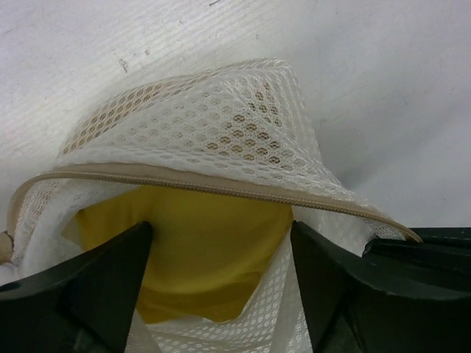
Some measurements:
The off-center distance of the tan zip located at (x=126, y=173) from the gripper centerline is 1.2 inches left.
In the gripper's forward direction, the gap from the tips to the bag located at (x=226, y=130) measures 0.2 inches.
